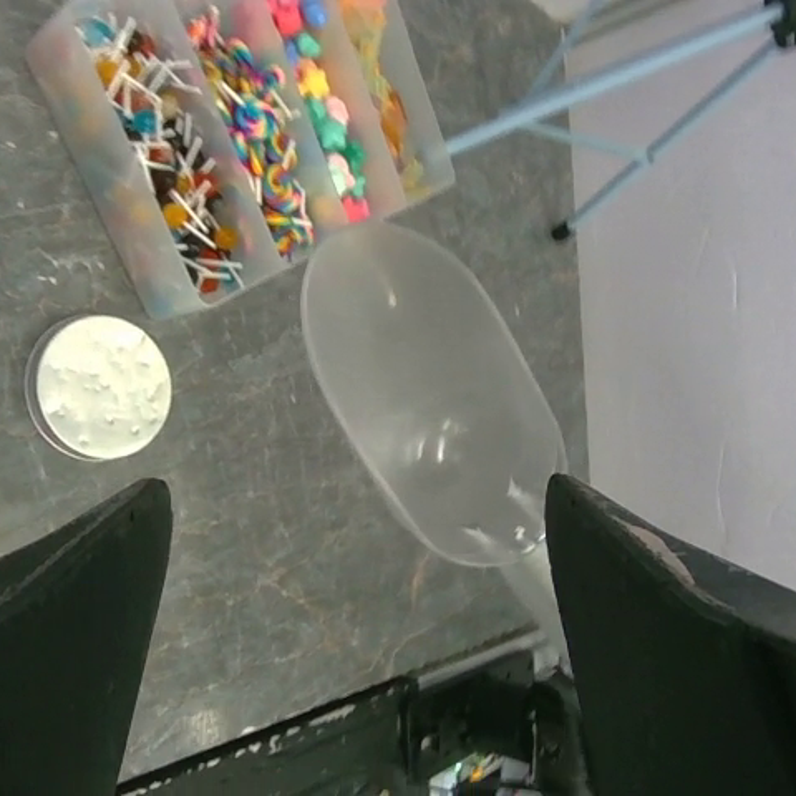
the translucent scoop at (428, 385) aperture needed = 2 inches
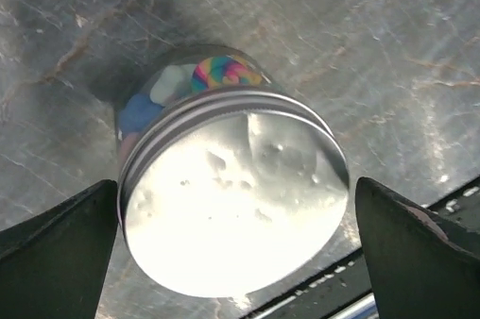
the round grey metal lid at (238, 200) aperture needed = 3 inches
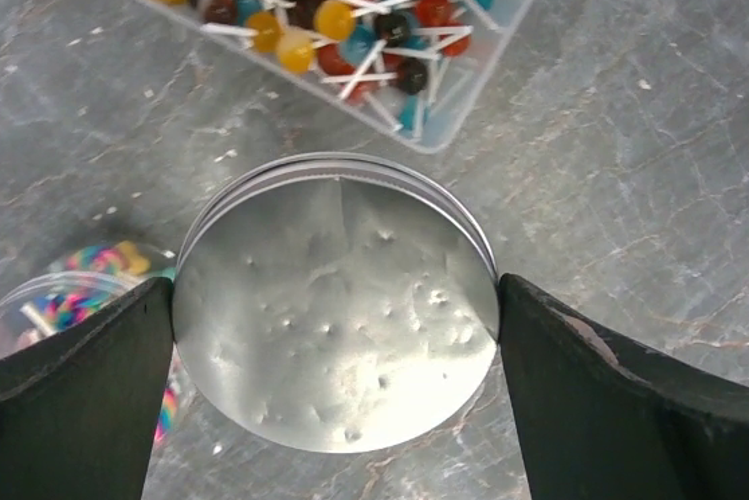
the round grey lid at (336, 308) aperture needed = 3 inches
